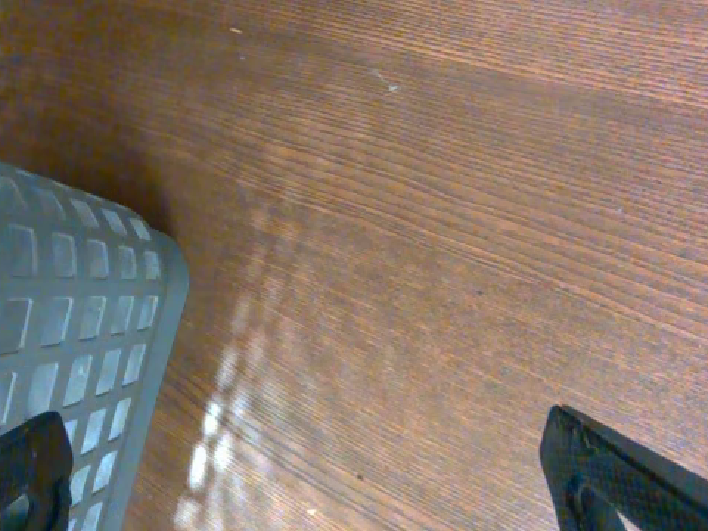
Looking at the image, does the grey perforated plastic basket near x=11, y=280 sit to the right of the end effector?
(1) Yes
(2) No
2
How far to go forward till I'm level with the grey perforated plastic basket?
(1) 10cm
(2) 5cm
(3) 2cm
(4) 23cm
1
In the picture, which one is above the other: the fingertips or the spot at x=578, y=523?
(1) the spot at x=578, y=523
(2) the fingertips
2
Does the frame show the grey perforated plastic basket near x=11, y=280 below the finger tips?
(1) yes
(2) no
2
